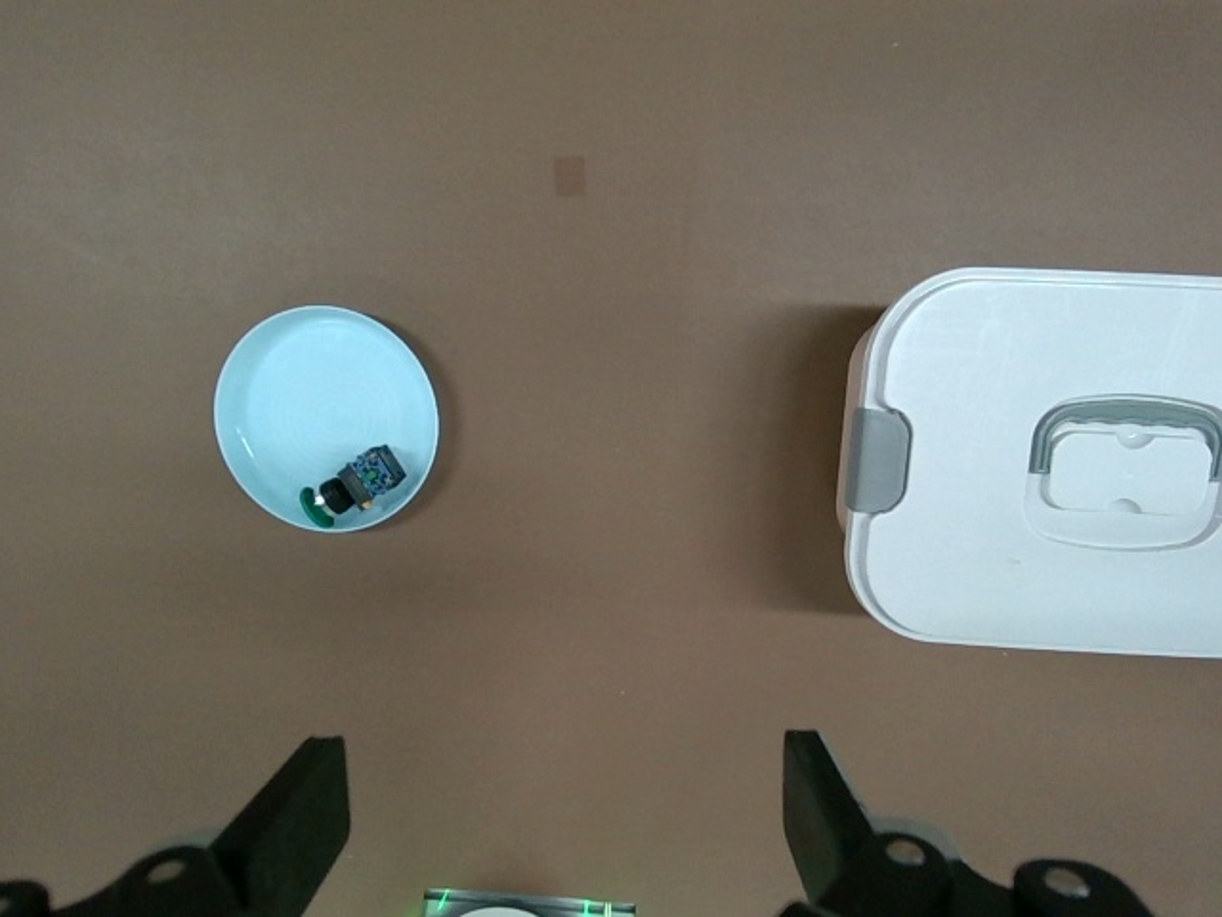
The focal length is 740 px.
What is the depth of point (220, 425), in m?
0.603
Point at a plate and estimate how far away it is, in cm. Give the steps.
Position in the image: (319, 386)
Endpoints: (214, 419), (438, 419)
Size in the image = 438 − 214 = 224 px
Real size ≈ 18.4 cm
Depth = focal length × real size ÷ size in the image = 740 × 18.4 ÷ 224 = 60.8 cm
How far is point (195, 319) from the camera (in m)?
0.606
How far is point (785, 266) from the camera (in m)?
0.585
